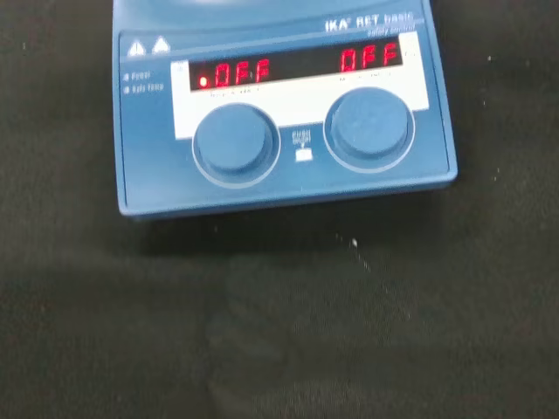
Operator: I wonder if the spot at pixel (63, 77) is further away from the camera than the spot at pixel (250, 363).
Robot: yes
Operator: Does the spot at pixel (224, 295) lie farther from the camera than the spot at pixel (442, 19)?
Robot: no
Operator: Which is nearer in depth, the spot at pixel (317, 203) or the spot at pixel (200, 361)?
Robot: the spot at pixel (200, 361)
